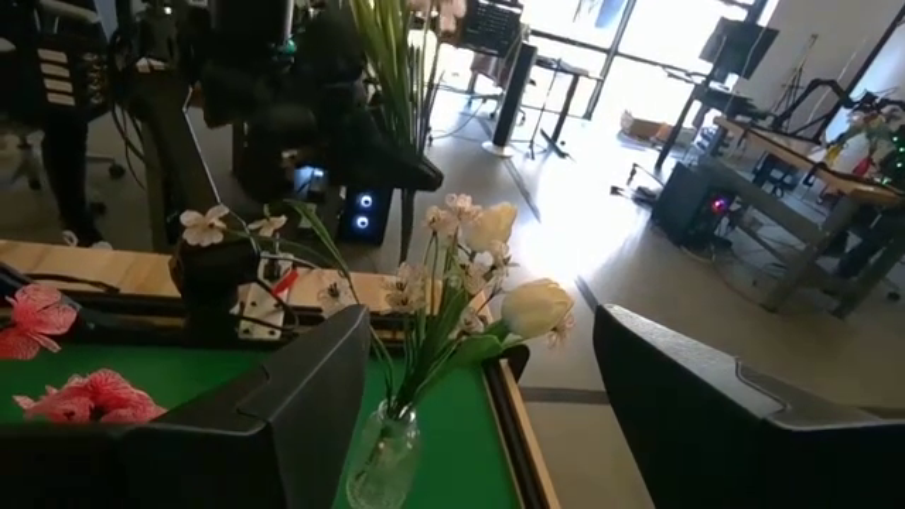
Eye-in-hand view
- Which side of the image centre is crowded by the flower at column 202, row 233, right or left?
a. right
b. left
- b
- After flipping this image so left swaps with right, is the flower at column 202, row 233 on the right or left?
a. left
b. right
- b
